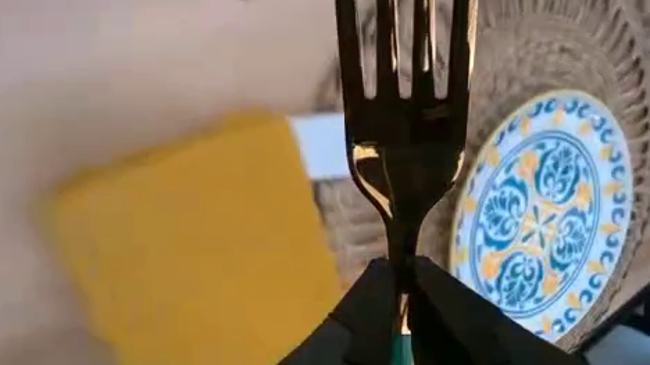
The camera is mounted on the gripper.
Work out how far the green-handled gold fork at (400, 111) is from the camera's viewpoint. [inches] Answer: 4.0 in
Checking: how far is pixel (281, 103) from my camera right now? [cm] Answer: 24.3 cm
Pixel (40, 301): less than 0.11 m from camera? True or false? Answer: false
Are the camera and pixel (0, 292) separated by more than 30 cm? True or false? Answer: false
